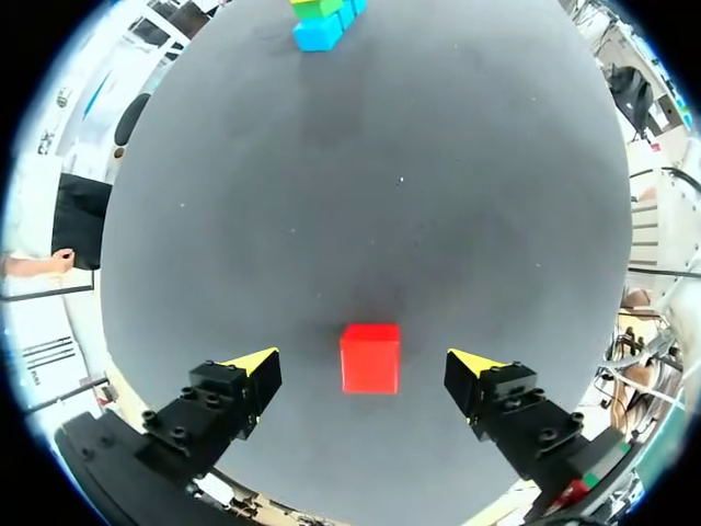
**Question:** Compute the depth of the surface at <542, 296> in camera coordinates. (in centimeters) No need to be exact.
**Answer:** 12 cm

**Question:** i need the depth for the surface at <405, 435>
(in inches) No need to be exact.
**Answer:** 5 in

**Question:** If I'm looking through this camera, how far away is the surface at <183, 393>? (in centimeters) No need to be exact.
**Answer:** 5 cm

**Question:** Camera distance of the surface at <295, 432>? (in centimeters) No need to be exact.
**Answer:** 15 cm

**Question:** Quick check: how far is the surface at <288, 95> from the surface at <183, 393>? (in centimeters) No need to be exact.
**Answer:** 20 cm

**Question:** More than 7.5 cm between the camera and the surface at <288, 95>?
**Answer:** yes

